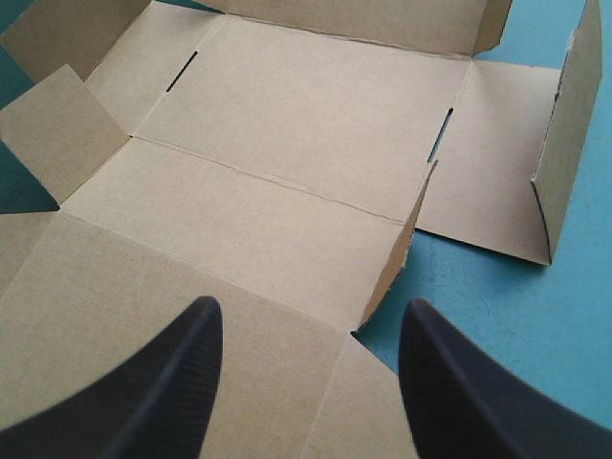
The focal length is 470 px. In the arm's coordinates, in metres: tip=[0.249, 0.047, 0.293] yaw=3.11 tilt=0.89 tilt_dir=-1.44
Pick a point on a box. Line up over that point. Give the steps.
Box: pixel (243, 157)
Where the gripper would land: (366, 419)
Gap right in the image: about -0.100 m
Gap up in the image: about 0.216 m
Image right, in the arm's axes = (cos(yaw), sin(yaw)) = (cos(3.11), sin(3.11)) = (-1.000, 0.032)
Image up, in the arm's axes = (-sin(yaw), cos(yaw)) = (-0.032, -1.000)
Move = gap right * image right + gap up * image up = -0.100 * (-1.000, 0.032) + 0.216 * (-0.032, -1.000) = (0.093, -0.219) m
New position = tip + move = (0.249, 0.047) + (0.093, -0.219) = (0.342, -0.172) m
Length of the move = sqrt(0.093^2 + (-0.219)^2) = 0.238 m
Lined up before the move (within 0.02 m)? 0.238 >= 0.02, so no
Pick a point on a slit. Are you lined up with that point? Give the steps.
Slit: pixel (447, 120)
Where the gripper would land: (366, 419)
Gap right in the image: about 0.080 m
Gap up in the image: about 0.236 m
Image right, in the arm's axes = (cos(yaw), sin(yaw)) = (cos(3.11), sin(3.11)) = (-1.000, 0.032)
Image up, in the arm's axes = (-sin(yaw), cos(yaw)) = (-0.032, -1.000)
Move = gap right * image right + gap up * image up = 0.080 * (-1.000, 0.032) + 0.236 * (-0.032, -1.000) = (-0.088, -0.233) m
New position = tip + move = (0.249, 0.047) + (-0.088, -0.233) = (0.161, -0.186) m
Length of the move = sqrt((-0.088)^2 + (-0.233)^2) = 0.249 m
Lined up (within 0.02 m)? 0.249 >= 0.02, so no
